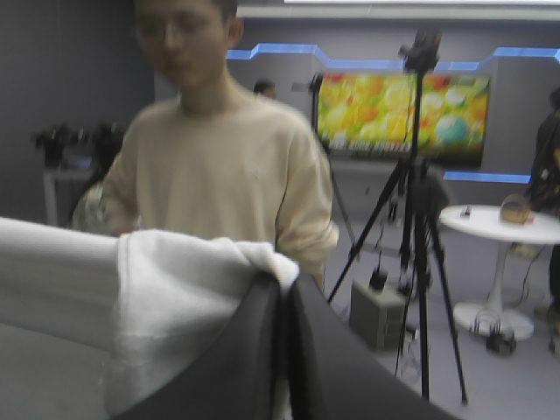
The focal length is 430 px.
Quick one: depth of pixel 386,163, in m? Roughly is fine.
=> 4.20 metres from the camera.
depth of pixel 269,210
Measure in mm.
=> Its depth is about 889 millimetres.
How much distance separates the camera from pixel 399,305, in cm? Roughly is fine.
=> 232 centimetres or so.
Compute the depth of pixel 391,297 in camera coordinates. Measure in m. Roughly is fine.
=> Roughly 2.37 metres.
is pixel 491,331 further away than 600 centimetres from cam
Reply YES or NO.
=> NO
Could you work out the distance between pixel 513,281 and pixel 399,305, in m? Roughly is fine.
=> It comes to 1.40 metres.
